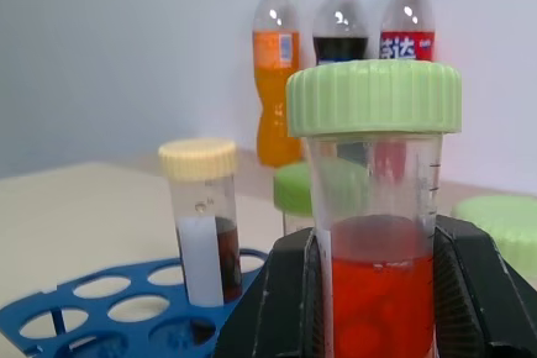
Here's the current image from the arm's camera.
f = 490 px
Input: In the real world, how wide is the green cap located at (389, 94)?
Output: 1.1 centimeters
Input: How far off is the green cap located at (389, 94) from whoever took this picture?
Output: 7.6 centimeters
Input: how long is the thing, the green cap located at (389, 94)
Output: 3.0 centimeters
